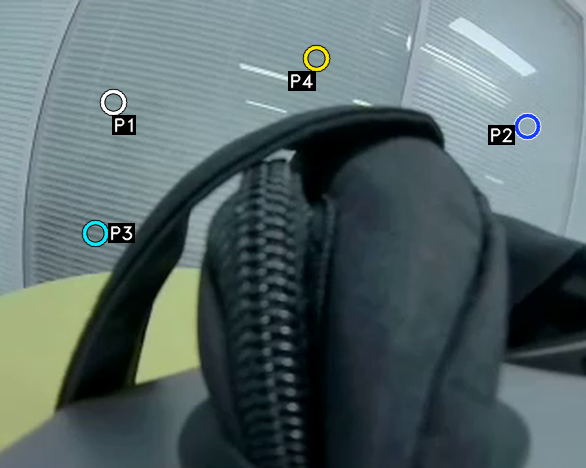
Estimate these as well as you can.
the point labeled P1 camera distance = 67.1 cm
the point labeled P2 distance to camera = 87.2 cm
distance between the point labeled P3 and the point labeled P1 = 37.5 cm
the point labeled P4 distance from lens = 71.9 cm
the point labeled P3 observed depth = 73.5 cm
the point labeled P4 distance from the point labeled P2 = 96.9 cm
